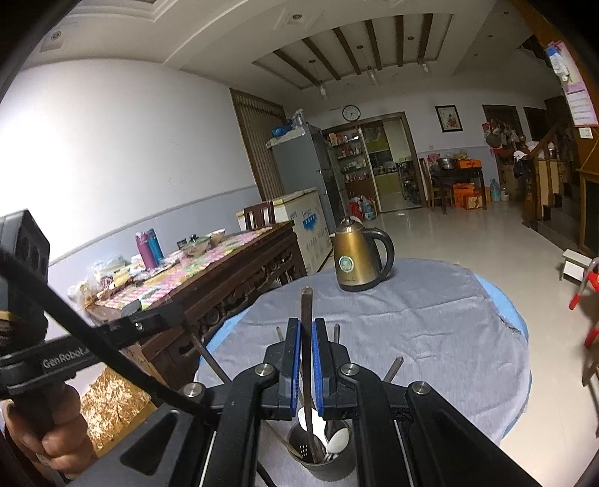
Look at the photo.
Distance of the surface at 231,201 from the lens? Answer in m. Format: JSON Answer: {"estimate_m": 2.29}
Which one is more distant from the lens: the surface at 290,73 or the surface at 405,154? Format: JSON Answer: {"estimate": "surface at 405,154"}
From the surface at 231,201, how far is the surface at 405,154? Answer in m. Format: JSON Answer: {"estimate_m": 3.88}
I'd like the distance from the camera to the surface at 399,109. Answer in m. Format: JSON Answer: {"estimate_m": 3.54}
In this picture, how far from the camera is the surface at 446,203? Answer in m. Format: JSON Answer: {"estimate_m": 3.73}
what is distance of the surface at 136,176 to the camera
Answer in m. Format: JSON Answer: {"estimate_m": 1.28}
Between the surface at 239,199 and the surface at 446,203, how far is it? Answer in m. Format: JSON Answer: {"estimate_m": 3.74}
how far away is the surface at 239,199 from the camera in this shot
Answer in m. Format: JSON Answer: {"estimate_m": 2.42}
